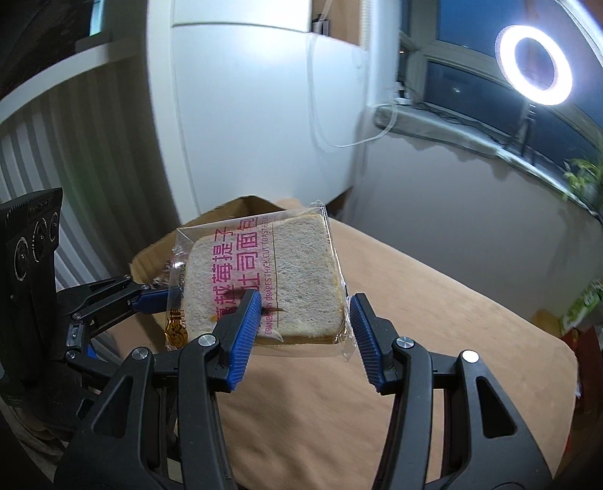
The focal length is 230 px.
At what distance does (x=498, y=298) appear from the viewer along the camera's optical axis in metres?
0.636

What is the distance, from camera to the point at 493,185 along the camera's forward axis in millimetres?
517

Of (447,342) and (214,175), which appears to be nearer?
(447,342)

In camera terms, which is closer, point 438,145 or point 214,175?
point 214,175

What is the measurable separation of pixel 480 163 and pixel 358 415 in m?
0.708

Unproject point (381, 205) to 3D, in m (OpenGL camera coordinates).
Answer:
(0.295, 0.125, -0.832)

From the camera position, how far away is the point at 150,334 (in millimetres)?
262

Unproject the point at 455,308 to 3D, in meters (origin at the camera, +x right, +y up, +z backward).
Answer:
(0.248, -0.114, -0.305)

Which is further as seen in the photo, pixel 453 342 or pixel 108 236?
pixel 108 236

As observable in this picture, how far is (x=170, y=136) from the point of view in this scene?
0.267 meters

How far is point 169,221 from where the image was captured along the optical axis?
42.8 centimetres

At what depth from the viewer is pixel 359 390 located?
0.736 ft

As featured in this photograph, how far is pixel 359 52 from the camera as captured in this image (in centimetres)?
51.8

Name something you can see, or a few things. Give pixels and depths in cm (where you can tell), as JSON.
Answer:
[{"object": "green carton", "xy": [588, 301]}, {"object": "toast packet", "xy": [301, 264], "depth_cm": 12.6}, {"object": "tan tablecloth", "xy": [433, 339], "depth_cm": 27.0}]

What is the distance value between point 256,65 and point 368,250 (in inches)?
15.48

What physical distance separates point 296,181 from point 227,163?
0.740 feet

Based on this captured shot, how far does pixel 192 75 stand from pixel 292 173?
1.121ft

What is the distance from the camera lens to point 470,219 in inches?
24.16
